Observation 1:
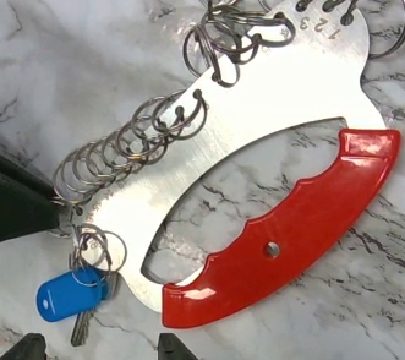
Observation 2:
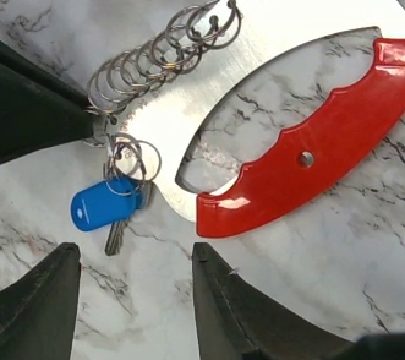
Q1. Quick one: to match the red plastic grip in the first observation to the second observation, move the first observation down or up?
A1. Up

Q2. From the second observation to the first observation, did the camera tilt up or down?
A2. Up

